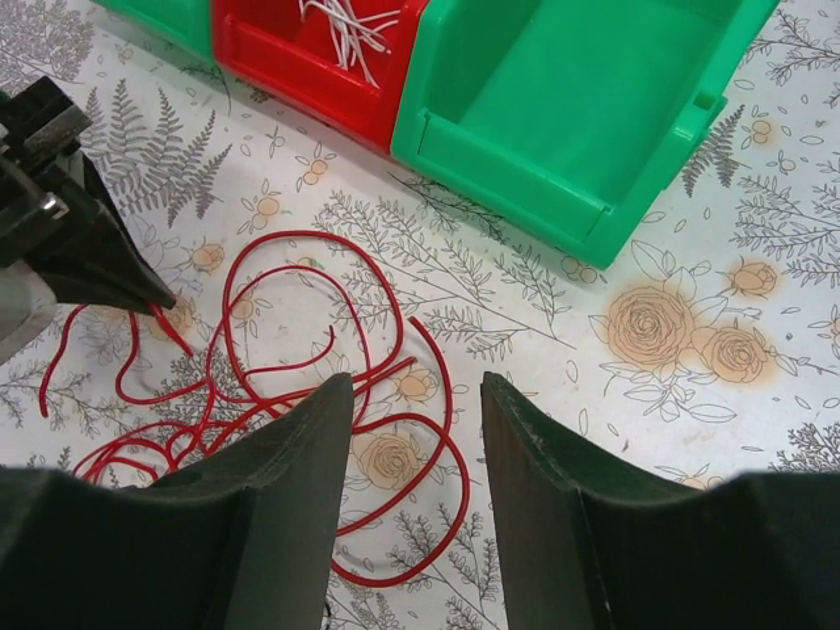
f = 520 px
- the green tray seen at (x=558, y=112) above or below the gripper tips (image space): above
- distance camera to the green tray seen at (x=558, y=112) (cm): 28.0
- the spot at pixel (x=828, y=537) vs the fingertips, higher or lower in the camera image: lower
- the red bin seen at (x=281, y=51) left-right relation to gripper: left
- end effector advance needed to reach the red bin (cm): 19.2
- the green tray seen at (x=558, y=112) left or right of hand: right
